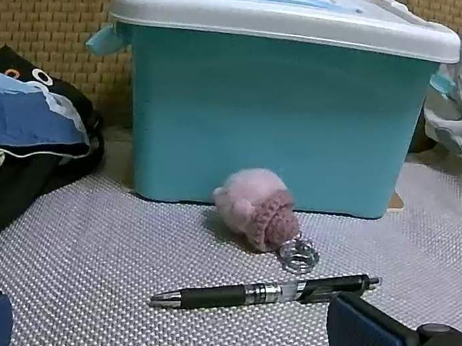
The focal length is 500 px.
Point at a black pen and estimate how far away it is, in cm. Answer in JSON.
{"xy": [266, 294], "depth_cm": 27.8}
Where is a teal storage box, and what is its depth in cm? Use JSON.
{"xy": [269, 122], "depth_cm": 36.0}
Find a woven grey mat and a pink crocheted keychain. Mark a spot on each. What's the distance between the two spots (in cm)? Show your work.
Woven grey mat: at (108, 262), depth ≈ 31.6 cm
Pink crocheted keychain: at (256, 213), depth ≈ 32.5 cm
Difference across the image ≈ 10.1 cm
Depth difference = 32.5 − 31.6 = 0.9 cm
Total distance = √(difference across the image² + depth difference²) = √(10.1² + 0.9²) = 10.1 cm
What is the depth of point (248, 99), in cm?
35.3
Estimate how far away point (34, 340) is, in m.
0.24
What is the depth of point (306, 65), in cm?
33.6
